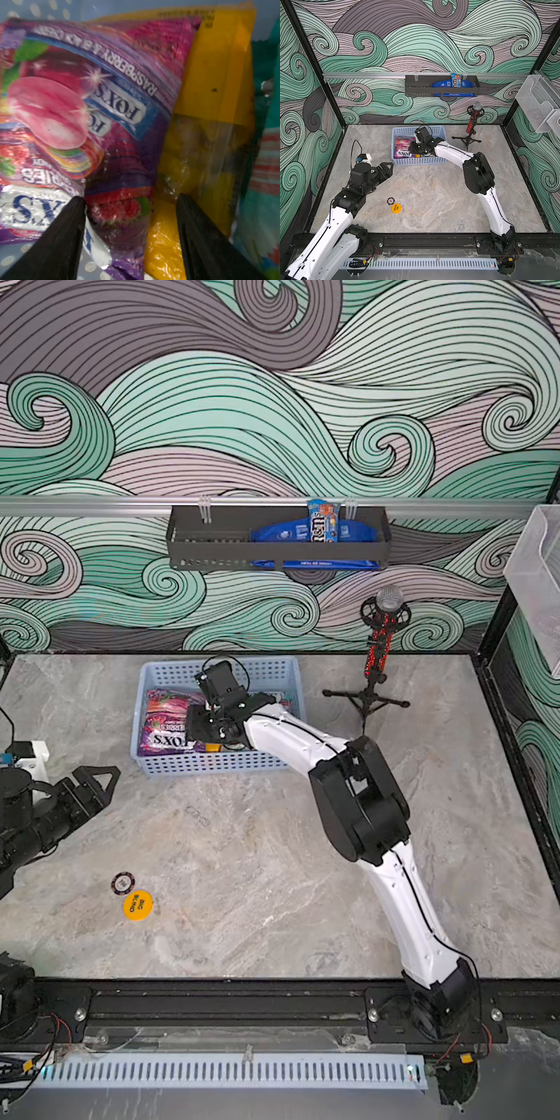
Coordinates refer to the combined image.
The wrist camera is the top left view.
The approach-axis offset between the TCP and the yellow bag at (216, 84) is 3 centimeters.
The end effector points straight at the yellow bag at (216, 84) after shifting 5 centimeters right and 7 centimeters up.
